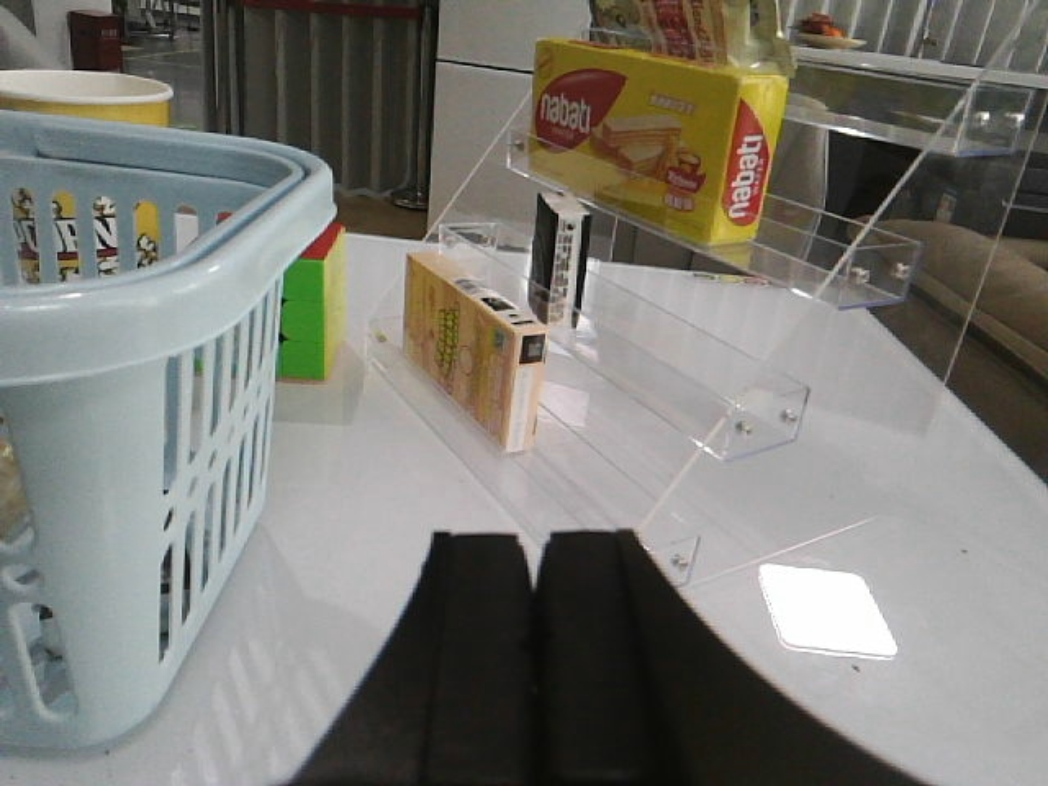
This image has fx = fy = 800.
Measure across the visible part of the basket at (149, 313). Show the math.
Physical size ≈ 24.6 cm
Opposite edges: (167, 128), (167, 690)
Apparent size = 690 - 128 = 562 px
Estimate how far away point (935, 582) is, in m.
0.440
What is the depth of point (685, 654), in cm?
8.4
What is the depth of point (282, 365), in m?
0.563
